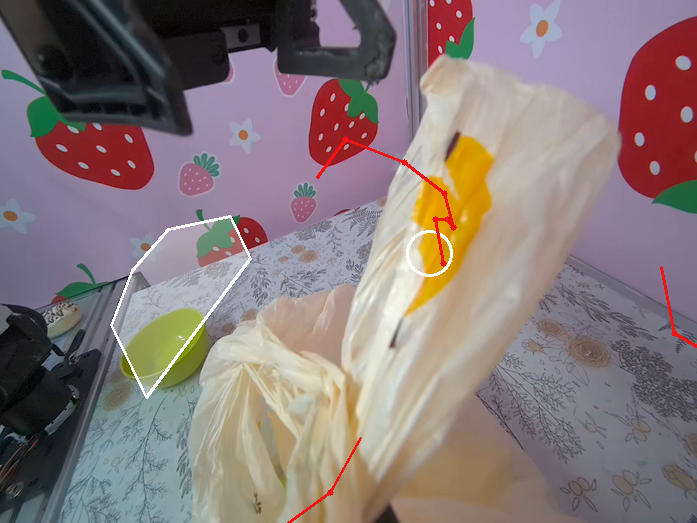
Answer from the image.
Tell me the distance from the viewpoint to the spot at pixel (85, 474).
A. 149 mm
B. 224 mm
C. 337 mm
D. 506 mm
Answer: C
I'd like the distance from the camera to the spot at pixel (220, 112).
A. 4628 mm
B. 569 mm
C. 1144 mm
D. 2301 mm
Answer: B
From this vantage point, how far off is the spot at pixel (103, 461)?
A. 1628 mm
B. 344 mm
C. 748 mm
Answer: B
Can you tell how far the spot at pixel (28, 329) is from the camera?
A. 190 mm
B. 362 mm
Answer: B
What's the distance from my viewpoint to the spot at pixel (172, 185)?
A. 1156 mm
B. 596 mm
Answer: B
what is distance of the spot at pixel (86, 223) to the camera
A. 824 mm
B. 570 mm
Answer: B
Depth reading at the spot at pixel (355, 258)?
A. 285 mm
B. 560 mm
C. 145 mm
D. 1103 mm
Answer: B
